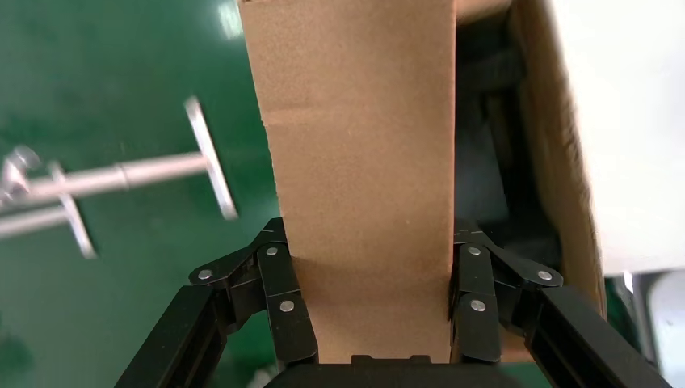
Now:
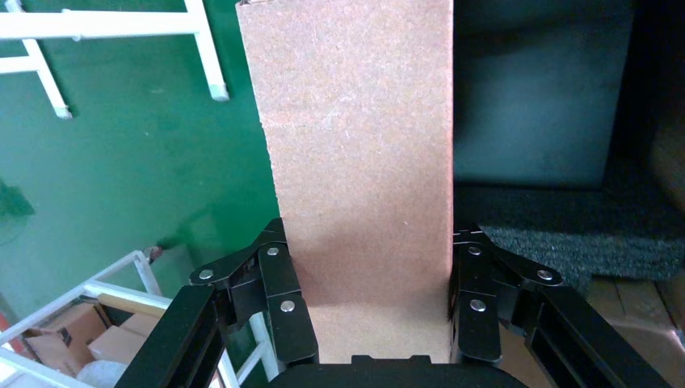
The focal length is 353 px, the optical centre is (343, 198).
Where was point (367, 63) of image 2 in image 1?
moved
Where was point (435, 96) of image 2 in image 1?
moved
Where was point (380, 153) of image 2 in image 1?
moved
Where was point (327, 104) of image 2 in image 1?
moved
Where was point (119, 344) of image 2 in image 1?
out of view
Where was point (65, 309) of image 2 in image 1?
out of view
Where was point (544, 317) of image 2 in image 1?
on the gripper
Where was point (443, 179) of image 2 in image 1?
moved
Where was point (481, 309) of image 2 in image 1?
on the gripper
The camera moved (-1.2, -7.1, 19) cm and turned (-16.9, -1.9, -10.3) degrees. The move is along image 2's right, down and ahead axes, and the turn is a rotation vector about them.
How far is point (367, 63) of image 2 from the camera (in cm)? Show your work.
Same point in image 1: it moved, so can't triangulate
Depth by eye ≈ 9.7 cm
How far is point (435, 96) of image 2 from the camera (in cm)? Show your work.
Same point in image 1: it moved, so can't triangulate
Depth by eye ≈ 9.7 cm
